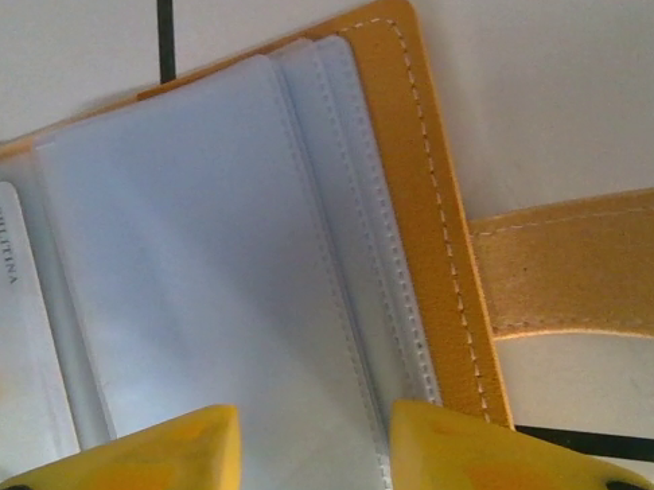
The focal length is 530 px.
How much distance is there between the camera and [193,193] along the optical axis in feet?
0.349

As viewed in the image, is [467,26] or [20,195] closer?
[467,26]

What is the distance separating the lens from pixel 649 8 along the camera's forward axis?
0.277 ft

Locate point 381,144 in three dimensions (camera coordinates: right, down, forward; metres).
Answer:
(0.010, -0.018, 0.096)

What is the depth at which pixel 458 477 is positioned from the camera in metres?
0.067

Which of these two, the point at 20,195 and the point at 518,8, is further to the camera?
the point at 20,195

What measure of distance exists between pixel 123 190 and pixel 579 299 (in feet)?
0.296

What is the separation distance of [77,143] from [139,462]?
75mm

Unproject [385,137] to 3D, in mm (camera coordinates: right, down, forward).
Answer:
(10, -19, 96)

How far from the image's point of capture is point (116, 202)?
112mm

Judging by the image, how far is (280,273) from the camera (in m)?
0.098

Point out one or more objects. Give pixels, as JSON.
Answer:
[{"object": "clear sleeves", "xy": [207, 257]}]

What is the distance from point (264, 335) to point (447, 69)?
0.191 ft

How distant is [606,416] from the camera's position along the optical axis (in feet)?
0.300

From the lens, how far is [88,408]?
11.3 cm

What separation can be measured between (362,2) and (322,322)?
0.194 feet

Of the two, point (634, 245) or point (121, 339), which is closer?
point (634, 245)

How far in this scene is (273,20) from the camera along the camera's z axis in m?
0.102
